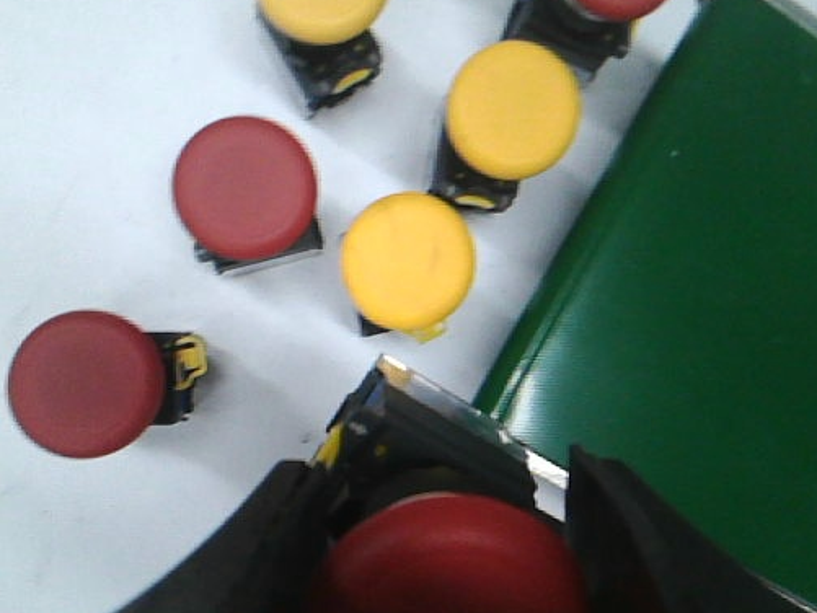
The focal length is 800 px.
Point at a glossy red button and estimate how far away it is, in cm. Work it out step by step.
Pixel: (88, 375)
Edges: (87, 312), (87, 457)
Size in pixels = 457 - 312 = 145 px
Real size ~ 3.8 cm
Depth = focal length * real size / size in pixels = 800 * 3.8 / 145 = 21.0 cm
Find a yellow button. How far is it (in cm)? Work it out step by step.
Pixel: (512, 110)
Edges: (464, 159), (562, 61)
Size in pixels = sqrt((562 - 464)**2 + (159 - 61)**2) = 139 px
Real size ~ 3.9 cm
Depth = focal length * real size / size in pixels = 800 * 3.9 / 139 = 22.4 cm
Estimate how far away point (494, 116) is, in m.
0.22
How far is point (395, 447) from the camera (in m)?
0.13
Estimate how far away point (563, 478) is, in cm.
23.0
